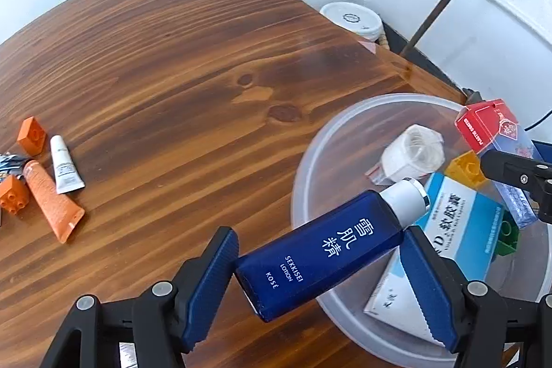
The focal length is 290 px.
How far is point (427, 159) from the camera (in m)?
0.20
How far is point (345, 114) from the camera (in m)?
0.22
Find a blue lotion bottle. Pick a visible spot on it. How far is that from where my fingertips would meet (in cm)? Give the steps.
Where the fingertips would meet: pixel (316, 231), depth ≈ 13.1 cm
Blue lotion bottle: pixel (294, 268), depth ≈ 10.0 cm
Ahead = object depth - fingertip depth = 10.0 - 13.1 = -3.1 cm
Right of the fingertips ≈ -0.8 cm
Down from the fingertips ≈ 0.7 cm
Total distance = √(ahead² + right² + down²) = √((-3.1)² + (-0.8)² + 0.7²) = 3.3 cm
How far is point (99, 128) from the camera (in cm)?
23.4
